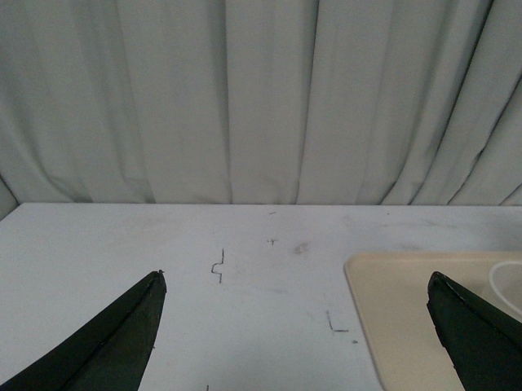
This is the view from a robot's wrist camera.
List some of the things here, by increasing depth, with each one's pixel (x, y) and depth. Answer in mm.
- white bowl: [503, 288]; 366 mm
- gray curtain: [336, 102]; 481 mm

